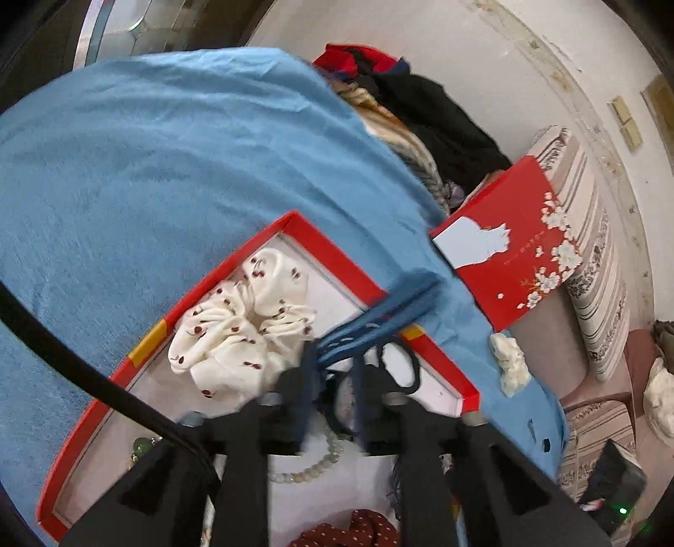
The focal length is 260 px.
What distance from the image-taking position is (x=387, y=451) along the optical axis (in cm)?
6.8

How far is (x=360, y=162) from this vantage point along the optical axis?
0.333m

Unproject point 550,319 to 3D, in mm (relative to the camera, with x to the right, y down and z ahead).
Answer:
(509, 90, 454)

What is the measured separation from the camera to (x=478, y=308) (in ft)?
1.285

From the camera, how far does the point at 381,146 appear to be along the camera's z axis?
374mm

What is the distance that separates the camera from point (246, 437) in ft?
0.200

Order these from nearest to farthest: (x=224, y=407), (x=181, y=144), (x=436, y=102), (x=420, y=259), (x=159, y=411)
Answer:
(x=159, y=411) → (x=224, y=407) → (x=181, y=144) → (x=420, y=259) → (x=436, y=102)

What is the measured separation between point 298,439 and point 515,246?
1.367 feet

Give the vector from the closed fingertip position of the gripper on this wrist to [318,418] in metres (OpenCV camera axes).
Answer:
(-0.010, 0.048, 0.011)

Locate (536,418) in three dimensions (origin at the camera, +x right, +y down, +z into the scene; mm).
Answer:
(477, 324, 410)

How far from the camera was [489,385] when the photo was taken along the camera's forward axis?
30.2cm

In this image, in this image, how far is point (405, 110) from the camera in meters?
0.439

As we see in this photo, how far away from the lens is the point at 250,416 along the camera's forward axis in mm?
70

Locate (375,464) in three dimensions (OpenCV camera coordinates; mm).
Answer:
(28, 129, 149)

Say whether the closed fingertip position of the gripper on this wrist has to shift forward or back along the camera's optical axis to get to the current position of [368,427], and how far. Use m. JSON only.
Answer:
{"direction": "back", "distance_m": 0.057}

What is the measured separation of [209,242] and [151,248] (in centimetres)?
4.0

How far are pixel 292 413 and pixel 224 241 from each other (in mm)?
128

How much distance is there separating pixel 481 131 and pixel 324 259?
0.591 m

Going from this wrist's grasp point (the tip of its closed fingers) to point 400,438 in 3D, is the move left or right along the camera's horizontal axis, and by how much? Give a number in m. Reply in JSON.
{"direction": "right", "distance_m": 0.019}

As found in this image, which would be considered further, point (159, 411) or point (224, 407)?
point (224, 407)

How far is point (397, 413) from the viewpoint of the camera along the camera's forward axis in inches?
2.96

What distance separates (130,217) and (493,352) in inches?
18.57

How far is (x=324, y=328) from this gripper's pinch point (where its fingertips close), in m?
0.049

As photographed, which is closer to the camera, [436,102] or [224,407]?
[224,407]

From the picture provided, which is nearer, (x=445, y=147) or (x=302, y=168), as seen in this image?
(x=302, y=168)

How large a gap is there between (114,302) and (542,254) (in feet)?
1.715

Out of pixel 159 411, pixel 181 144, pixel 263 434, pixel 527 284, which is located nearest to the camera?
pixel 263 434
